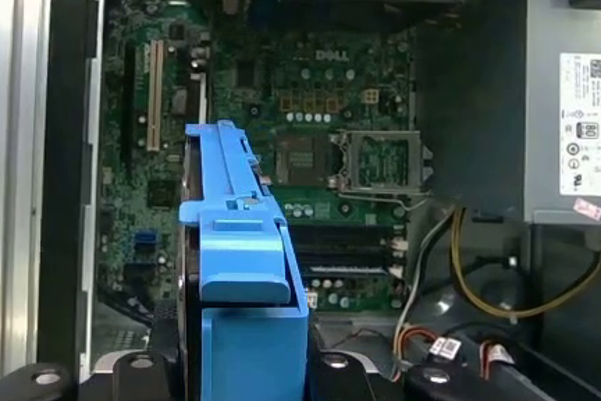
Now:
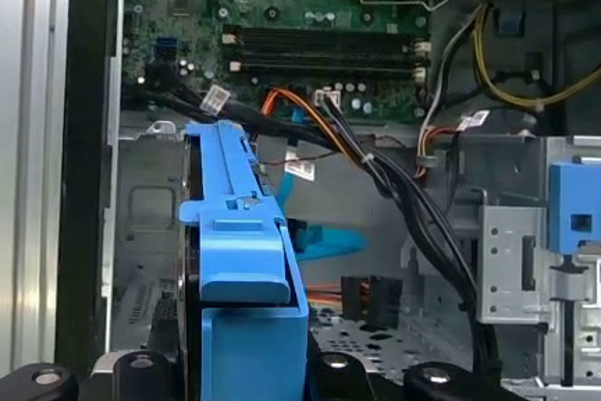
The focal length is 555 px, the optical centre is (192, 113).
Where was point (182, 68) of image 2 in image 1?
[162, 266]
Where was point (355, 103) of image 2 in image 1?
[332, 298]
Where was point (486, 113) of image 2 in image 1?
[457, 345]
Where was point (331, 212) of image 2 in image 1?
hidden
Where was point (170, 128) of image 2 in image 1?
hidden
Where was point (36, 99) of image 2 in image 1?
[18, 283]
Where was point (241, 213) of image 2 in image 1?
on the gripper
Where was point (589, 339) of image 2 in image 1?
out of view
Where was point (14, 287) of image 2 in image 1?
out of view
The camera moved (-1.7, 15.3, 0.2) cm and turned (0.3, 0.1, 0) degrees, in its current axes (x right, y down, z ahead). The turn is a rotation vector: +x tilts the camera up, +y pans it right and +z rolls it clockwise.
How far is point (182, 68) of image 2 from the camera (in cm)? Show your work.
In image 1: (162, 266)
Lens distortion: small
With the camera's turn undone = (162, 266) rotated by (-0.3, -0.1, 0) degrees = (161, 269)
Shift in y = 269 - 68 = 201 px
Pixels from centre = 269 - 113 = 156 px
Depth = (focal length * move down - pixels from centre * move ahead) / shift = (555 * 15.3 - 156 * 0.2) / 201 = (8491.5 - 31.2) / 201 = 8460.3 / 201 = 42.1 cm
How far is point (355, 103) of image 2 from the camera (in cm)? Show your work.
In image 1: (332, 298)
Lens distortion: small
With the camera's turn undone = (332, 298) rotated by (-0.3, -0.1, 0) degrees = (331, 301)
Shift in y = 301 - 103 = 198 px
Pixels from centre = 301 - 113 = 188 px
Depth = (focal length * move down - pixels from centre * move ahead) / shift = (555 * 15.3 - 188 * 0.2) / 198 = (8491.5 - 37.6) / 198 = 8453.9 / 198 = 42.7 cm
